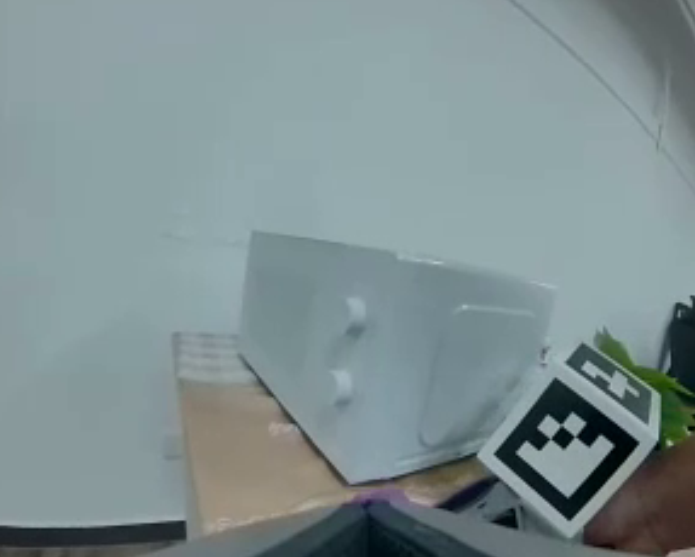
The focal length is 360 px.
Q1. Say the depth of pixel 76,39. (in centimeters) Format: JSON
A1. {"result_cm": 70.4}

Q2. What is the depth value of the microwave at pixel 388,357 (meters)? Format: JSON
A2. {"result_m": 0.331}

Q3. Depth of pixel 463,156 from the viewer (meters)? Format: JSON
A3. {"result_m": 1.254}

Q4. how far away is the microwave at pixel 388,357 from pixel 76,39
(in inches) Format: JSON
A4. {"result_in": 40.5}

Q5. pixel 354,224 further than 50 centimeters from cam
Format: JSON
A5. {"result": true}

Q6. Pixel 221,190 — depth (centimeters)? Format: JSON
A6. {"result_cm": 92.6}

